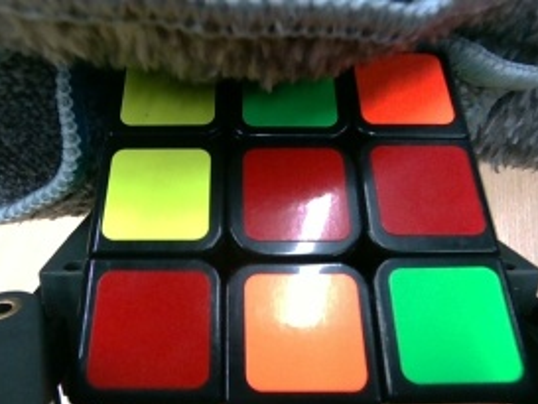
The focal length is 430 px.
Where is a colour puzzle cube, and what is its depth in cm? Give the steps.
Pixel: (298, 267)
Opposite edges: (90, 252), (491, 227)
Apparent size = sqrt((491 - 90)^2 + (252 - 227)^2) = 402 px
True size ≈ 7.1 cm
Depth = focal length * true size / apparent size = 430 * 7.1 / 402 = 7.6 cm
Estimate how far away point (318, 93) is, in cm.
8.5
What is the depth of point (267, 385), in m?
0.066
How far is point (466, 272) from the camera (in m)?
0.072
